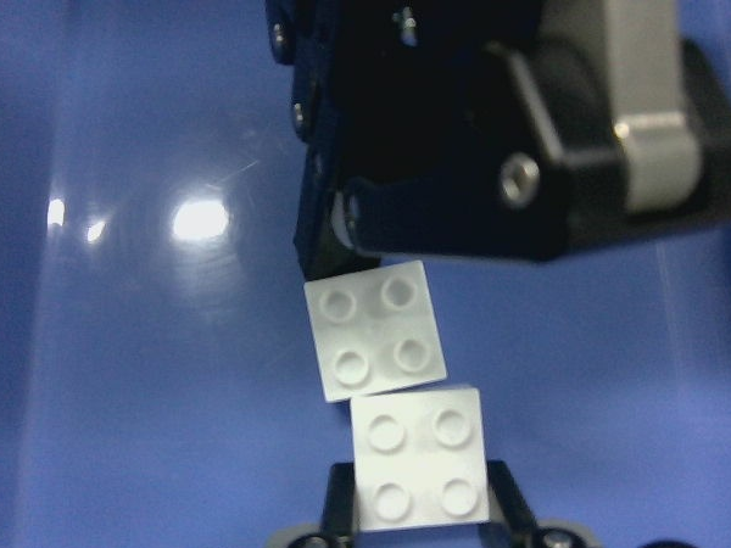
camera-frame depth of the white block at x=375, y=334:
15 centimeters
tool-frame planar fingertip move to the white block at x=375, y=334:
Left by 1 centimeter / up by 5 centimeters
